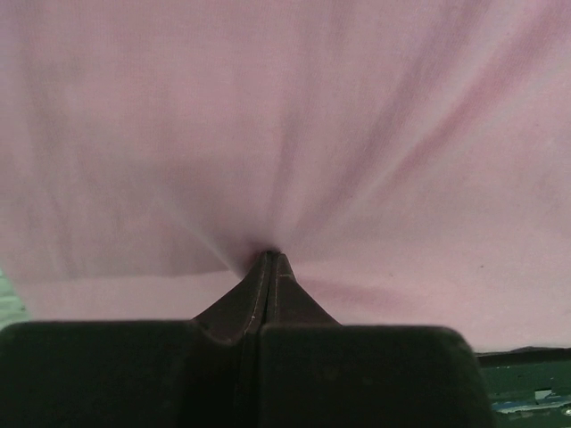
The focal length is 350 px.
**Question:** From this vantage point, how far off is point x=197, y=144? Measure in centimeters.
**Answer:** I'd estimate 11.5 centimeters.

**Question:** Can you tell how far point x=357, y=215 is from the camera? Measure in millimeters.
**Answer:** About 143 millimeters from the camera.

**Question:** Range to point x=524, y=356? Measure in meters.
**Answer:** 0.251 meters, roughly.

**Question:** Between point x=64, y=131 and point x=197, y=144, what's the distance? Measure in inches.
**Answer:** About 1.6 inches.

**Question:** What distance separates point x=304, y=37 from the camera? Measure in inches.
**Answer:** I'd estimate 3.9 inches.

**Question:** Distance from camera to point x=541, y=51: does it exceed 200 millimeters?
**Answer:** no

